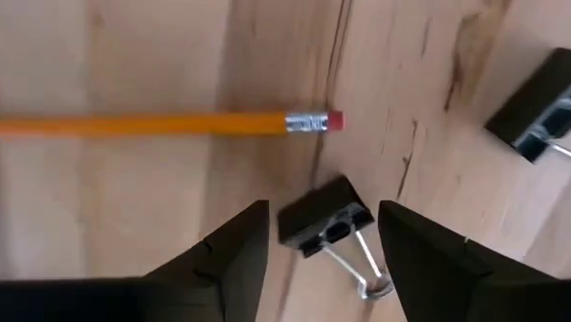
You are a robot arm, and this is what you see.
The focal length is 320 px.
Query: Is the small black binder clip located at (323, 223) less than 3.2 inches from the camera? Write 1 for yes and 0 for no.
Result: 0
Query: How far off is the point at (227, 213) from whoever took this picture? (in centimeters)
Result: Around 13.0 centimeters.
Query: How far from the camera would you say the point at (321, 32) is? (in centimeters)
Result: Its depth is about 10.3 centimeters.
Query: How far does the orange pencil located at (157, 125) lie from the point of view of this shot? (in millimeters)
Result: 118 millimeters from the camera.
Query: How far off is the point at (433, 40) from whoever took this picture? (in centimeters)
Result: Maybe 9.9 centimeters.
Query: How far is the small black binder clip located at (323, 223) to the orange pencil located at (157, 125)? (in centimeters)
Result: My estimate is 7.1 centimeters.
